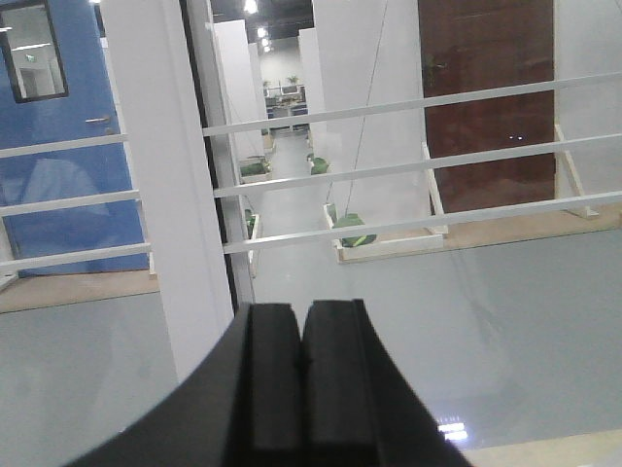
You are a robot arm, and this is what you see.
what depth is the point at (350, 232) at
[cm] From the viewpoint of this photo, the point at (350, 232) is 53.1 centimetres away.
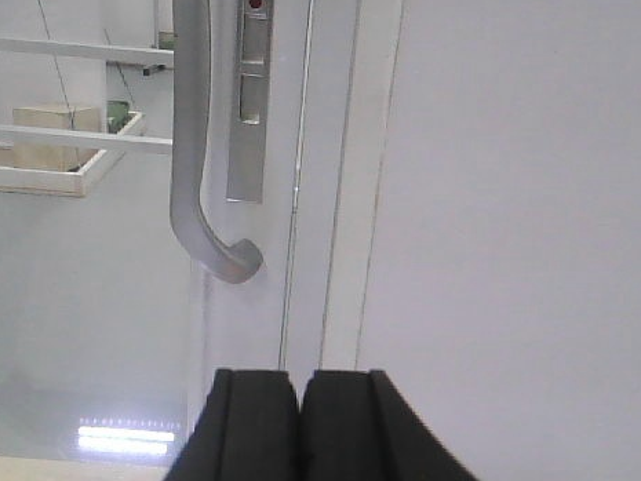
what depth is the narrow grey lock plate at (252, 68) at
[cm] From the viewpoint of this photo, the narrow grey lock plate at (252, 68) is 49.4 centimetres away.
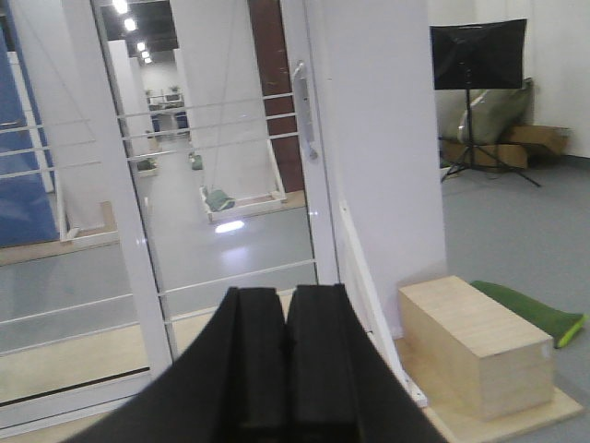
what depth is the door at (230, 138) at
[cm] From the viewpoint of this photo, the door at (230, 138) is 139.5 centimetres away.
